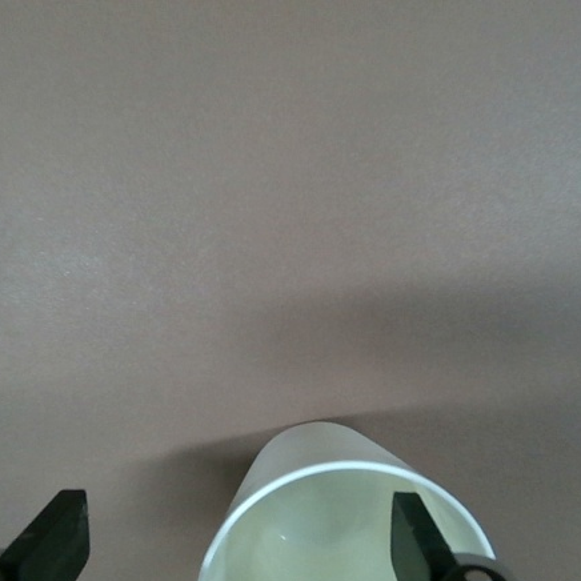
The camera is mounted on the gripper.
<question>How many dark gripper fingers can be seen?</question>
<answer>Two gripper fingers</answer>
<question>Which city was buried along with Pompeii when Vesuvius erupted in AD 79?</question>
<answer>Herculaneum was also buried by the eruption of Vesuvius in AD 79.</answer>
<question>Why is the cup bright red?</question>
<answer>The cup isn't red; it's a pale, off-white colour.</answer>
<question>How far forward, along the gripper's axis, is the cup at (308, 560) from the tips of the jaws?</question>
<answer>3.7 centimeters</answer>
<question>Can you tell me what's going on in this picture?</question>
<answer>A pale, round-rimmed container sits at the bottom of the view, between two dark gripper fingers, one of which overlaps its opening. The rest of the scene is a plain greyish-brown surface with soft shadows across it.</answer>
